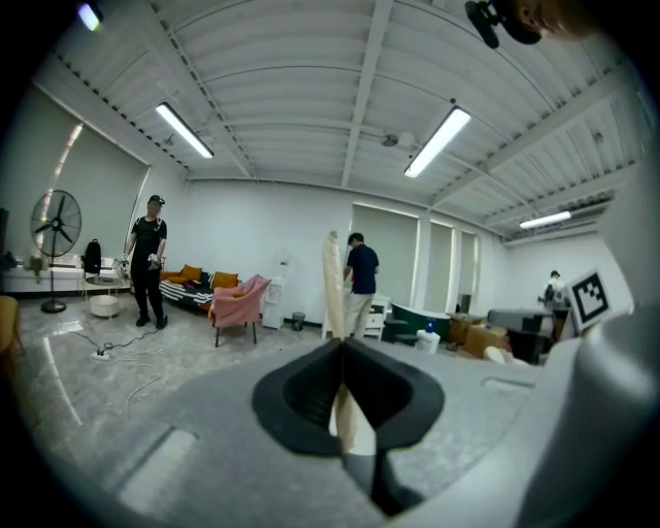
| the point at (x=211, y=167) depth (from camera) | 249.4 centimeters |
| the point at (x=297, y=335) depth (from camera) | 220.3 centimeters |
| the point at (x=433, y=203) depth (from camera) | 275.9 centimeters |
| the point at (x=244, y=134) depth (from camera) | 170.2 centimeters |
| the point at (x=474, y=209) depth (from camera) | 279.7 centimeters |
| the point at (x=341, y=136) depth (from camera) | 175.1 centimeters |
